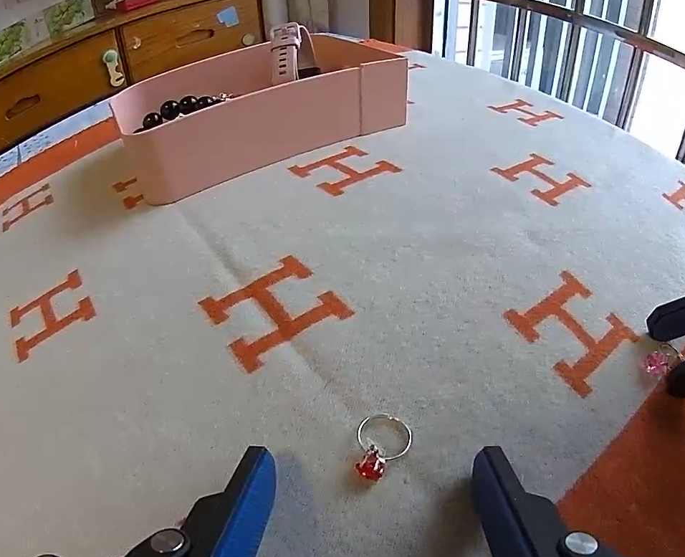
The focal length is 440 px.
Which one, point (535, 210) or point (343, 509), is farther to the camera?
point (535, 210)

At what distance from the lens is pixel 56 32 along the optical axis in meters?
1.017

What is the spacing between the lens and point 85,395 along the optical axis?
0.468 ft

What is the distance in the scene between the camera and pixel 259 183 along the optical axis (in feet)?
0.784

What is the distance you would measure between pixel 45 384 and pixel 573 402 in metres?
0.201

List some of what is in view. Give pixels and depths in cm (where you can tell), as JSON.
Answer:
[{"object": "red stone", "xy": [380, 452], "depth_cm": 12.2}, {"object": "pink ring", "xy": [658, 360]}, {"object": "wooden dresser", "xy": [34, 97], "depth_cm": 73.0}, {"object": "pink organizer box", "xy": [264, 119], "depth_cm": 23.5}, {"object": "H-patterned blanket", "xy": [156, 377], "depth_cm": 14.7}]

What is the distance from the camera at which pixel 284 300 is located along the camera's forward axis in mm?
171

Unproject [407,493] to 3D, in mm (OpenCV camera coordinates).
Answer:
(18, 60, 112)

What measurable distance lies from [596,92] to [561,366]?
671mm

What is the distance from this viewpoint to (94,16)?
41.72 inches

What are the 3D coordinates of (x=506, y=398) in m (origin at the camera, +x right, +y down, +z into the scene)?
(0.053, 0.038, 0.133)

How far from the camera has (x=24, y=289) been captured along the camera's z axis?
19.3 centimetres

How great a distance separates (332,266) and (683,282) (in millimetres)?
171

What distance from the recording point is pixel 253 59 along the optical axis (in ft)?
1.071

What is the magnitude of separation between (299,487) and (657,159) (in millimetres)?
333

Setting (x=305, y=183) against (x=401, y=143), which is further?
(x=401, y=143)

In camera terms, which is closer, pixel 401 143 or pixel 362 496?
pixel 362 496

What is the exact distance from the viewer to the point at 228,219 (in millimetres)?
215
